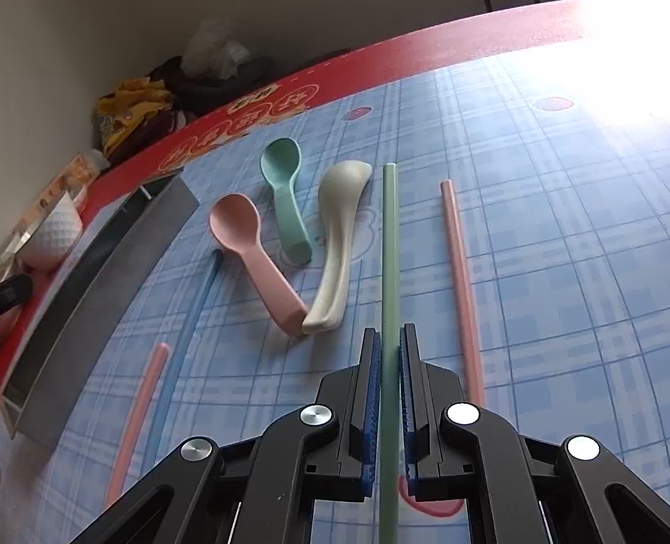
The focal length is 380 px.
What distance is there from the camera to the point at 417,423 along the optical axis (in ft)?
0.258

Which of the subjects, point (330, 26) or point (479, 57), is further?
point (330, 26)

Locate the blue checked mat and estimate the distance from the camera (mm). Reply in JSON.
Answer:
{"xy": [641, 272], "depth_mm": 120}

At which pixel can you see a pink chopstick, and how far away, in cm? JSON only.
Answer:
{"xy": [459, 272], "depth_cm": 16.2}

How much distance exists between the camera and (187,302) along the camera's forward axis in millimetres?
253

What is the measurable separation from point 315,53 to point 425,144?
1.129m

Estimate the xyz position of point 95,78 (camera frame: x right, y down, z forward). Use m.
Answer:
(-0.819, -0.607, 0.959)

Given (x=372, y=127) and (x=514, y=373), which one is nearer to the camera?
(x=514, y=373)

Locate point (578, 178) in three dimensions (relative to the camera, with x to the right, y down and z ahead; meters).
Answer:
(0.128, -0.049, 0.168)

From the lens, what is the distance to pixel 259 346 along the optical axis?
0.195m

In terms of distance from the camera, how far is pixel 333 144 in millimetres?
313

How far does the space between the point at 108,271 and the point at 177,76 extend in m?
1.026

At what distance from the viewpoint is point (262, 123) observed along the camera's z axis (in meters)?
0.448

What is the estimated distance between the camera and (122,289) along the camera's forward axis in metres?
0.286

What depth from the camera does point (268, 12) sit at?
1067mm

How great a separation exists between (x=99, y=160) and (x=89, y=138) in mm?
220

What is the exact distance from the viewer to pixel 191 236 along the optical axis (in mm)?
318

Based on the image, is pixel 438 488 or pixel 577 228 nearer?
pixel 438 488
